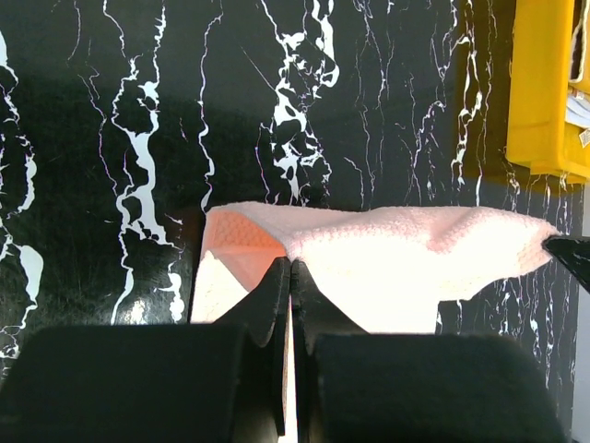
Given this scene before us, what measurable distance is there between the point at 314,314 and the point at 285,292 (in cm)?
2.0

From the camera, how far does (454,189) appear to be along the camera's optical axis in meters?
0.374

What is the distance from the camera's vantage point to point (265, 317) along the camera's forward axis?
0.285 ft

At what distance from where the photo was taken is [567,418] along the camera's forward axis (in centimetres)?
60.8

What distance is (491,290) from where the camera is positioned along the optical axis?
0.433 meters

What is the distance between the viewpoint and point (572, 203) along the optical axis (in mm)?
575

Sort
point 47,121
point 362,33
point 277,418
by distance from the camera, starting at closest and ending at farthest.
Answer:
point 277,418 → point 47,121 → point 362,33

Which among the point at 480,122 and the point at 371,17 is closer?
the point at 371,17

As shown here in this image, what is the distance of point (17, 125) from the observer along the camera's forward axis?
0.538 feet

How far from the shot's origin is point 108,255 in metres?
0.189

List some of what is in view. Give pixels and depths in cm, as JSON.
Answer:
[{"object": "cloth", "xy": [396, 268], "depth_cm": 18.3}]

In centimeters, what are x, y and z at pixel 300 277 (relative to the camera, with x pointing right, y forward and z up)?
(0.2, 12.2, -1.8)

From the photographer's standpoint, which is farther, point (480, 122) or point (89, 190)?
point (480, 122)

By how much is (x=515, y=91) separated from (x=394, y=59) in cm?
21.1

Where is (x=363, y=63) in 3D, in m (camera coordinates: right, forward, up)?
(0.055, 0.290, 0.131)

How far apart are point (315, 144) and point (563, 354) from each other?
59.6 cm

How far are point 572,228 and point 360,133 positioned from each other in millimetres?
499

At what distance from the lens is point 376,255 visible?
17.2 cm
